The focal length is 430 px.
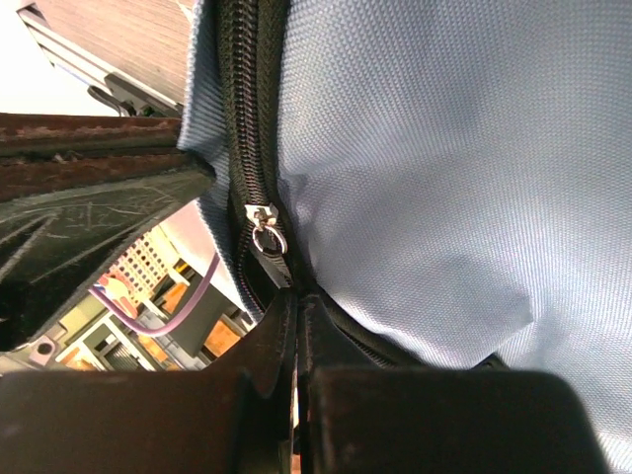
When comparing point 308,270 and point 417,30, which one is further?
point 308,270

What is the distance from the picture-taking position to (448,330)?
164 millimetres

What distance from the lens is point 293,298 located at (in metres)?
0.13

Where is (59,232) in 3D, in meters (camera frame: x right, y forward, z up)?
(-0.061, 0.100, 0.001)

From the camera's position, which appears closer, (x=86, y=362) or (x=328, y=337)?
(x=328, y=337)

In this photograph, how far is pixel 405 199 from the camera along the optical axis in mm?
143

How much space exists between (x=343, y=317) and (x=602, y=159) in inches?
3.87

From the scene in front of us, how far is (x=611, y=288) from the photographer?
0.427 ft

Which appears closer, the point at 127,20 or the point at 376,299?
the point at 376,299

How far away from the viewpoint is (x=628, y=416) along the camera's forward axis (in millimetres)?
155

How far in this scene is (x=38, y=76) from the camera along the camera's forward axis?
60.1 centimetres

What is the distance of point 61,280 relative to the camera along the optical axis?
4.55 inches

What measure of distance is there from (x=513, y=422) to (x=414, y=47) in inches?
3.78

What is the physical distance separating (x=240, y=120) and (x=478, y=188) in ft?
0.24

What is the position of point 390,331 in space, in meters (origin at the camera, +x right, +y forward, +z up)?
(0.029, 0.169, -0.037)

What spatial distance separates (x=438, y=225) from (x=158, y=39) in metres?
0.28

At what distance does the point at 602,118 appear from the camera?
0.334ft
